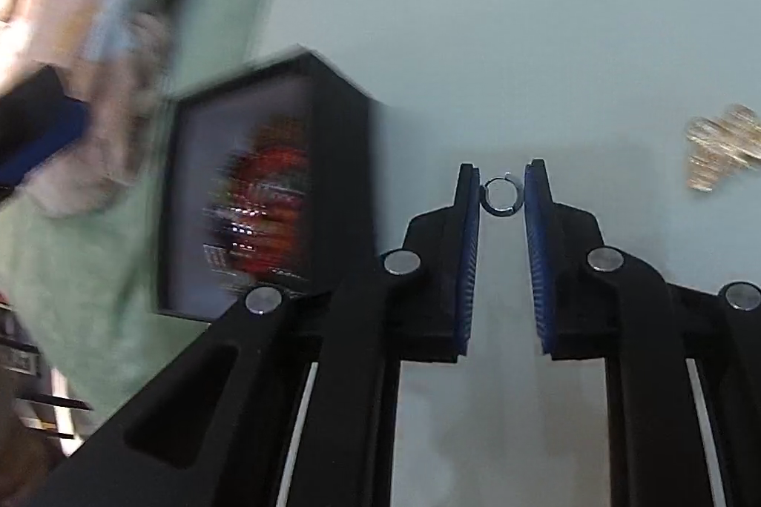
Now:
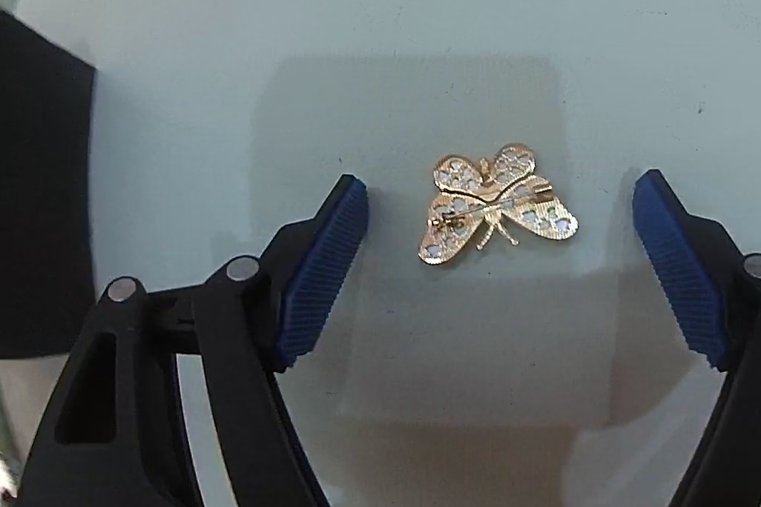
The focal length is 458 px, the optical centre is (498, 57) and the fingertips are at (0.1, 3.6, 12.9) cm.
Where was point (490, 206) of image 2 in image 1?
[730, 146]
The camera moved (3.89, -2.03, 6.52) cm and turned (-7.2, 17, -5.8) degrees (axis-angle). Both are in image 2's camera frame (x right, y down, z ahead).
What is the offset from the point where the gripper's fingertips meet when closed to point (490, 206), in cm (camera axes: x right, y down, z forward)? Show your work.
In image 1: (730, 146)
Lens distortion: too large to triangulate
Depth by eye ~ 11.8 cm
Right of the camera ~ -0.2 cm
Down from the camera ~ 4.0 cm
From the fingertips = (right, down, depth) - fingertips = (-0.2, 4.0, 11.8) - (0.1, 3.6, 12.9) = (-0.3, 0.4, -1.1) cm
Between the fingers? yes
